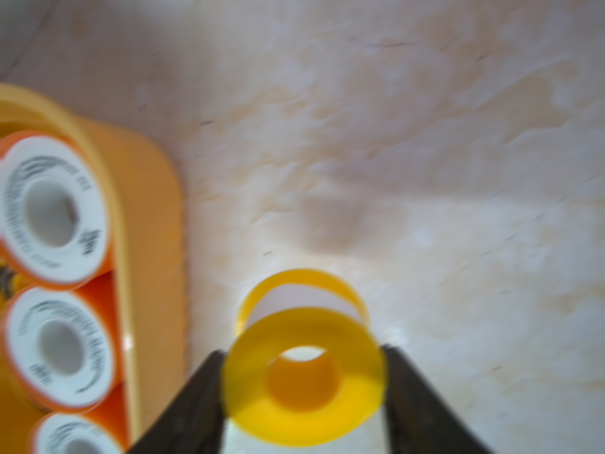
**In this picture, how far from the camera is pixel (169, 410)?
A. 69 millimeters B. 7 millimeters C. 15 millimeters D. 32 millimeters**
A. 69 millimeters

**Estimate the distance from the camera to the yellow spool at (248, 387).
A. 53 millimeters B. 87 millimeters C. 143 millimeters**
B. 87 millimeters

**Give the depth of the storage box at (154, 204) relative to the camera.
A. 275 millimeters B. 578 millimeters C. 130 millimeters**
C. 130 millimeters

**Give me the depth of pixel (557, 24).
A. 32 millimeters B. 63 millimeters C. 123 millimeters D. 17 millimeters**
C. 123 millimeters

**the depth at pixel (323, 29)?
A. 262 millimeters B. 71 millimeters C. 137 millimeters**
C. 137 millimeters

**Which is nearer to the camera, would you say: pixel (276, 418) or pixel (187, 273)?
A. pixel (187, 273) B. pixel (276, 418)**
B. pixel (276, 418)

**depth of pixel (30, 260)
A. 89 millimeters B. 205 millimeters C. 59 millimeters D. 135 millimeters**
D. 135 millimeters

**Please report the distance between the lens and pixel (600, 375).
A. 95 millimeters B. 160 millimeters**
B. 160 millimeters

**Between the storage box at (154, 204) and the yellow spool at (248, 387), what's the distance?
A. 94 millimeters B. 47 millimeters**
A. 94 millimeters

